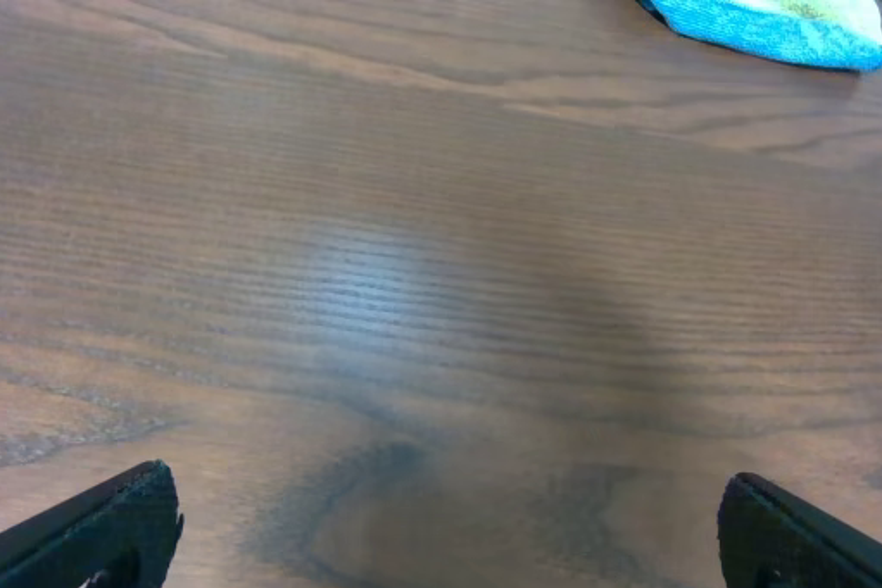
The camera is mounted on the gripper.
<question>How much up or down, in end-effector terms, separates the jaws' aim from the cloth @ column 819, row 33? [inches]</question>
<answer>up: 3.3 inches</answer>
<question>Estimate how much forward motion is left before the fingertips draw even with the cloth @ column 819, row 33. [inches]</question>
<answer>roughly 12.3 inches</answer>
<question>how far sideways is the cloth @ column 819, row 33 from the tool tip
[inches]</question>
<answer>right: 9.1 inches</answer>
